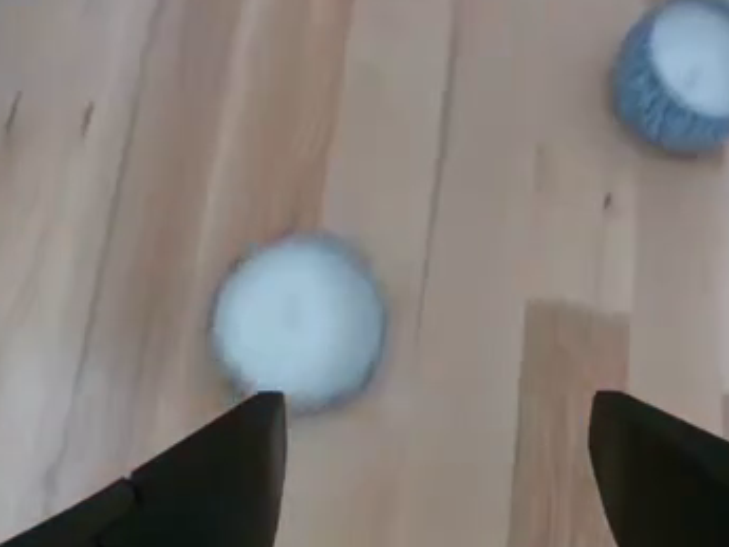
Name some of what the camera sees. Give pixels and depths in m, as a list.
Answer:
- blurred round tin (301, 319): 0.236 m

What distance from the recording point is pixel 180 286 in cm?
26.7

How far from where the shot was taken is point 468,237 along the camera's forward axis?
0.292m

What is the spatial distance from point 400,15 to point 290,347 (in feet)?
0.553

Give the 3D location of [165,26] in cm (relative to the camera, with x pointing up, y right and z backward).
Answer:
(10.4, -8.4, -29.5)

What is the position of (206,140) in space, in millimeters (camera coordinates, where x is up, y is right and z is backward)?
(54, -65, -284)

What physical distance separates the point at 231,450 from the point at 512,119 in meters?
0.261

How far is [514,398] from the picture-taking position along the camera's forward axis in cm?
27.7

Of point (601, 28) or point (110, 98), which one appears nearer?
point (110, 98)

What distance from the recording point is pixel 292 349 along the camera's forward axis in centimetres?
23.4

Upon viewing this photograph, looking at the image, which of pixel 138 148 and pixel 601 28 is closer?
pixel 138 148

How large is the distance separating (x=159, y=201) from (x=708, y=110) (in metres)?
0.234

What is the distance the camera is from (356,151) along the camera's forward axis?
29.4 centimetres

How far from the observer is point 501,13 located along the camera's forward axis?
1.066 feet

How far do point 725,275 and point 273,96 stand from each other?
21.8 centimetres

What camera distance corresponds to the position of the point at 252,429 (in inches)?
3.51

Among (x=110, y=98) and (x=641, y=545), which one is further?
(x=110, y=98)

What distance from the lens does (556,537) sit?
0.264 m
